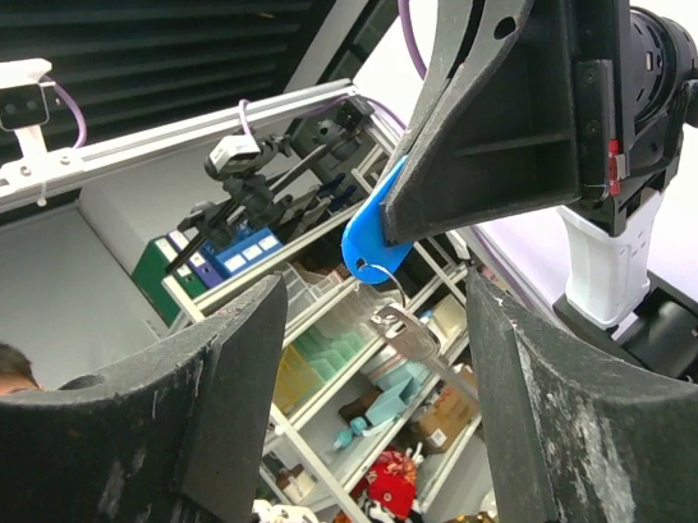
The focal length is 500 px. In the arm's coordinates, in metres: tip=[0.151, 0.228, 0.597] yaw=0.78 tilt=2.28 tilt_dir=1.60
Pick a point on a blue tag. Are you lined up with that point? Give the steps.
Blue tag: pixel (364, 248)
Where the gripper would land if lowered vertically: (375, 285)
Gap right in the image: about 0.004 m
Gap up in the image: about -0.004 m
Image right, in the arm's axes = (cos(yaw), sin(yaw)) = (cos(0.78), sin(0.78)) = (0.711, 0.703)
Image up, in the arm's axes = (-sin(yaw), cos(yaw)) = (-0.703, 0.711)
Move = gap right * image right + gap up * image up = 0.004 * (0.711, 0.703) + (-0.004) * (-0.703, 0.711) = (0.006, 0.000) m
New position = tip + move = (0.151, 0.228) + (0.006, 0.000) = (0.157, 0.228) m
Length of the move = sqrt(0.006^2 + 0.000^2) = 0.006 m
Lined up (within 0.02 m)? 0.006 < 0.02, so yes
